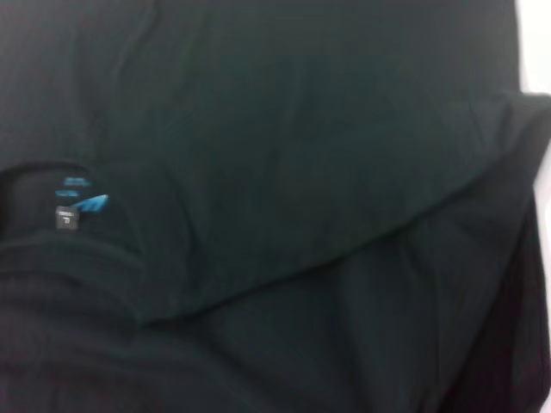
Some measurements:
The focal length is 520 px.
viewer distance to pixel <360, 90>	0.306m
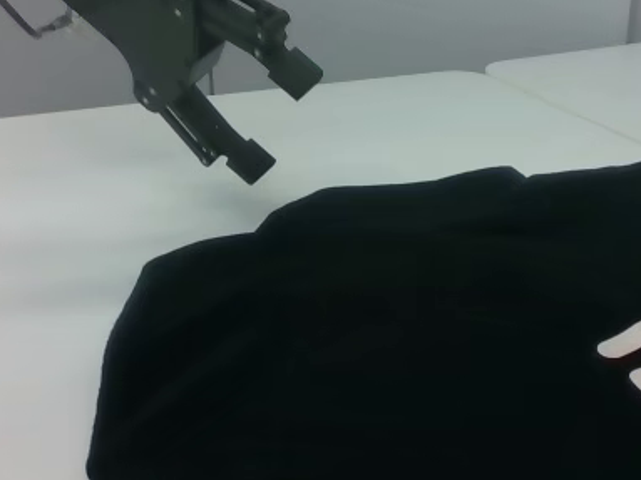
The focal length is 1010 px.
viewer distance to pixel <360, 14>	0.927m
